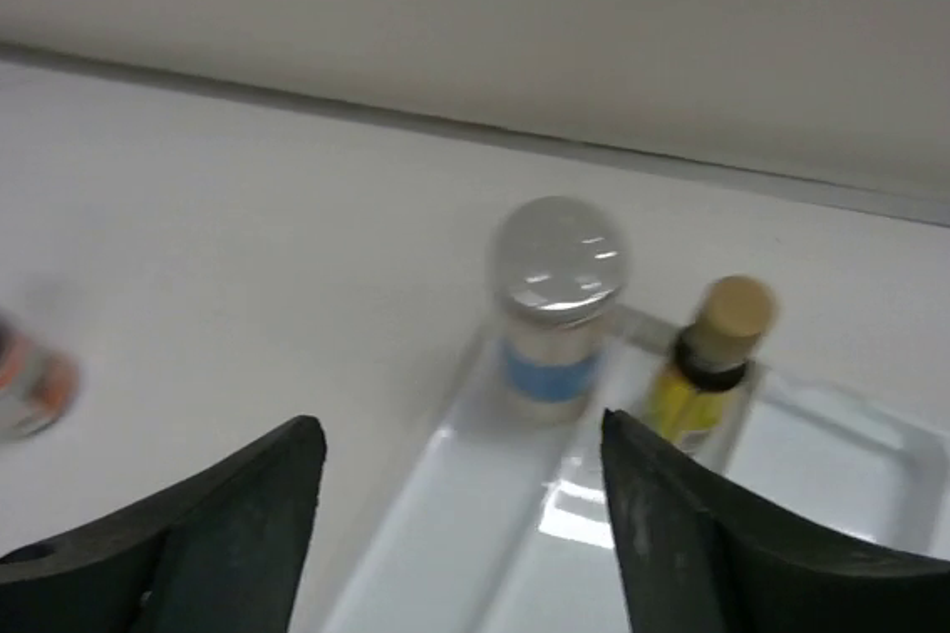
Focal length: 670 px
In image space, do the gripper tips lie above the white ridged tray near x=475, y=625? Yes.
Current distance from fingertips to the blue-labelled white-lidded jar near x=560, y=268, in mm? About 136 mm straight-line.
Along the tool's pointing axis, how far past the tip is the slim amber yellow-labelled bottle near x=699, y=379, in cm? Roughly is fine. Looks like 9 cm.
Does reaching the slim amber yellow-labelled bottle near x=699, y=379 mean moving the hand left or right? The answer is right.
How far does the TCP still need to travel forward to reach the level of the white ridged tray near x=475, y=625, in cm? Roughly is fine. About 3 cm, forward only.
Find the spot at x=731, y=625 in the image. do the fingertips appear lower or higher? The fingertips are higher in the image.
